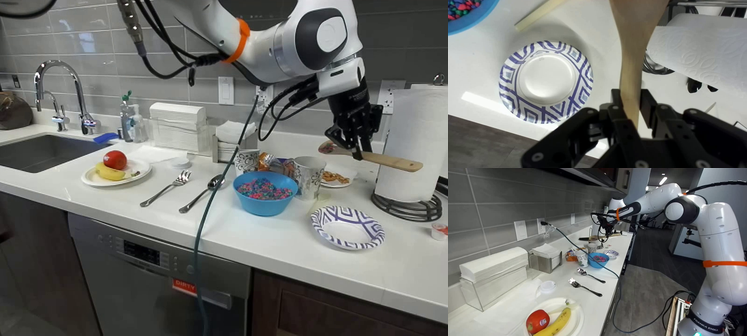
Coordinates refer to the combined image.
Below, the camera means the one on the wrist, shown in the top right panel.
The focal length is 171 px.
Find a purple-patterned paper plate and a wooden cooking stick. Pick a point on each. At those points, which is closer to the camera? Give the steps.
Purple-patterned paper plate: at (546, 112), depth ≈ 31.6 cm
Wooden cooking stick: at (632, 53), depth ≈ 16.0 cm
Compare the depths: 16.0 < 31.6
Closer to the camera: wooden cooking stick
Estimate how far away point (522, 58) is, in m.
0.247
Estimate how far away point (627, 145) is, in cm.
8.0
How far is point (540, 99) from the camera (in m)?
0.321
